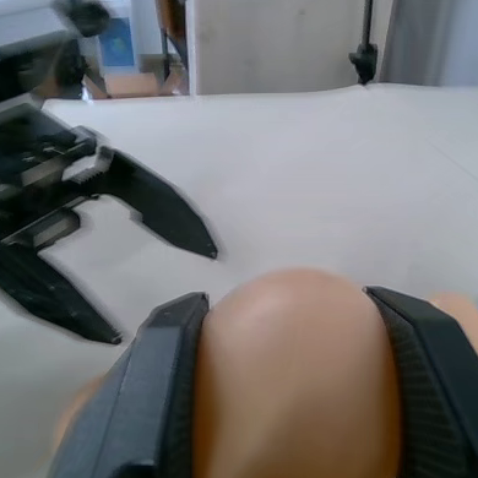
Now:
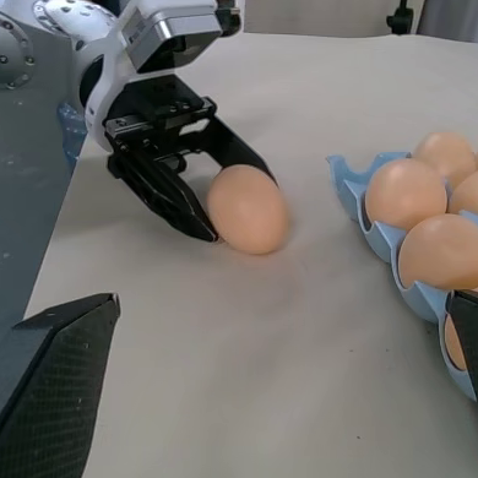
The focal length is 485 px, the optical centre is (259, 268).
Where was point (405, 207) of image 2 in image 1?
hidden
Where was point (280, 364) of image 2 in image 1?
out of view
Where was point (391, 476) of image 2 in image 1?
out of view
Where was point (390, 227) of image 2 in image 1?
hidden
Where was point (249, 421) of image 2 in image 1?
out of view
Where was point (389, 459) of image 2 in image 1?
out of view
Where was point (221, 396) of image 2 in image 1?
out of view
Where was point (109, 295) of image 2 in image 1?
on the gripper
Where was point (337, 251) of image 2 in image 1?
hidden
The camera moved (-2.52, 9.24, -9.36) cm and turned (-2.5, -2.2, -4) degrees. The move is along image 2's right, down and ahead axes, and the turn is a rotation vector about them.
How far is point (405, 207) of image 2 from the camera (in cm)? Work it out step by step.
In image 1: hidden, so can't triangulate
Estimated depth ≈ 24.6 cm
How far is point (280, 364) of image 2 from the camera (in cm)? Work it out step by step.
In image 1: out of view, so can't triangulate
Estimated depth ≈ 21.9 cm
